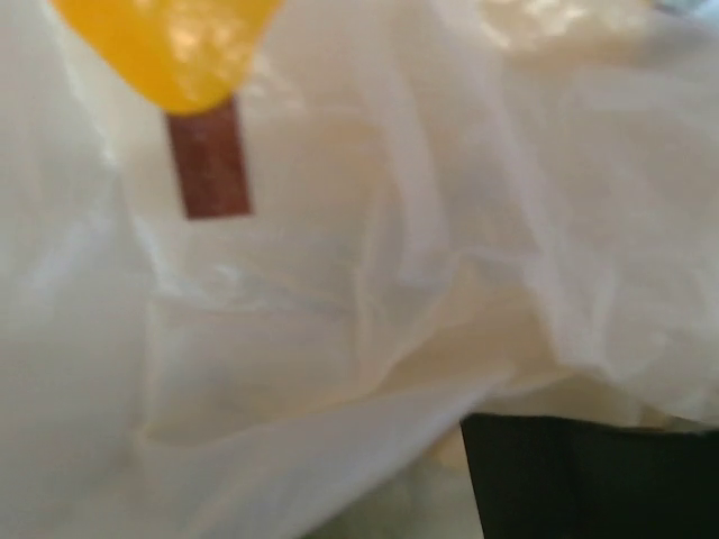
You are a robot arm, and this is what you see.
(1) Camera-to-point [205, 142] range?
A. 6 in
B. 11 in
C. 18 in
Solution: A
(2) Estimate the camera's range to point [57, 143].
A. 4 in
B. 6 in
C. 3 in
Solution: B
(3) how far away is point [54, 127] from the camera in this shot
A. 1 in
B. 6 in
C. 3 in
Solution: B
